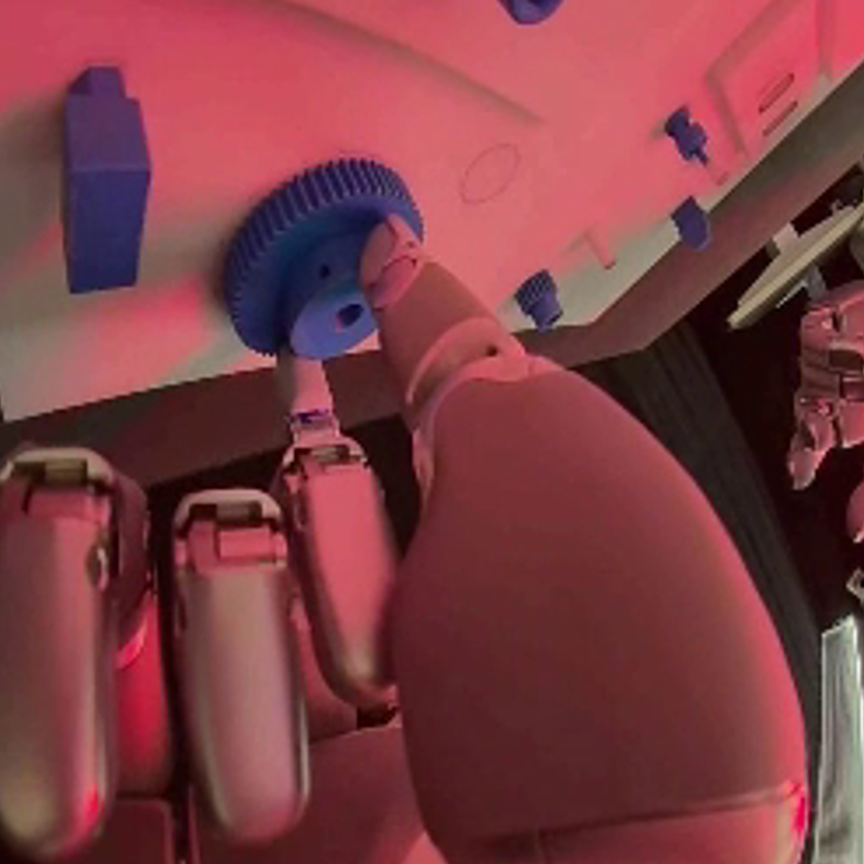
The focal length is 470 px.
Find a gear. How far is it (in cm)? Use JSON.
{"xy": [320, 253], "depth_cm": 11.3}
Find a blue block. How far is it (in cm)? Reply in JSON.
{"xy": [106, 180], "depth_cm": 5.4}
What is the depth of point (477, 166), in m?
0.140
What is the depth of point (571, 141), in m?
0.153
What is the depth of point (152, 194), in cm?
8.6
